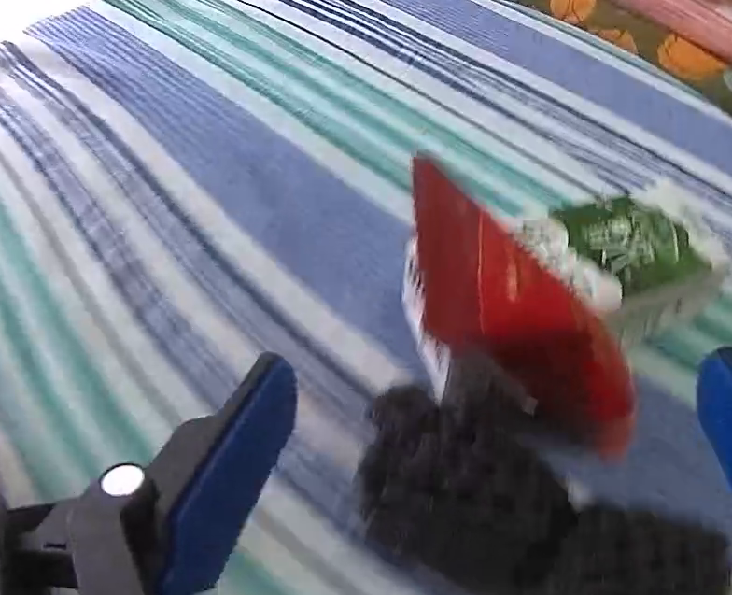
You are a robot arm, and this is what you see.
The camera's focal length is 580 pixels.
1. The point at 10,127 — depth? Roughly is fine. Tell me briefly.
The point at 10,127 appears at a camera distance of 11in.
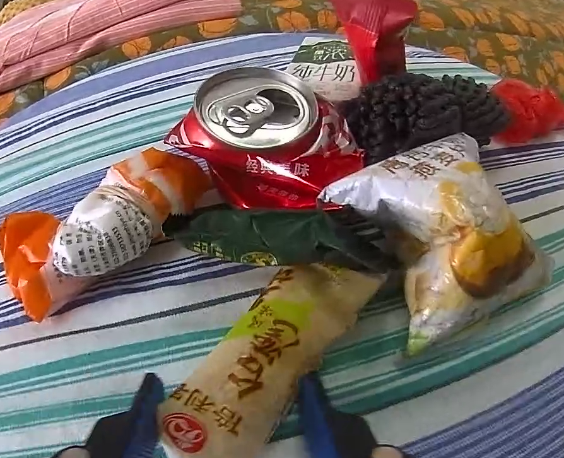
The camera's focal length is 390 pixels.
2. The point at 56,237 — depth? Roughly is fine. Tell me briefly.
The point at 56,237 appears at a camera distance of 6in.
